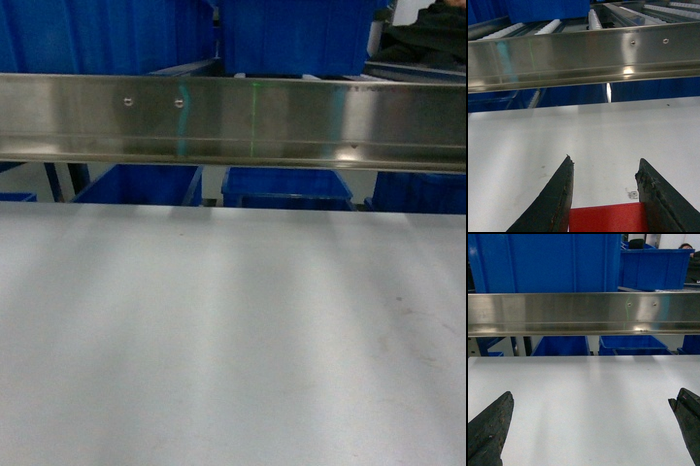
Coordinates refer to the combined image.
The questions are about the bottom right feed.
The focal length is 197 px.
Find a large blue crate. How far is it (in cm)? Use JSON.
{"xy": [543, 263], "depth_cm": 41.2}
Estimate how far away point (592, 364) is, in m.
0.513
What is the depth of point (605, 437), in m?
0.322
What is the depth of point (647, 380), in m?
0.451
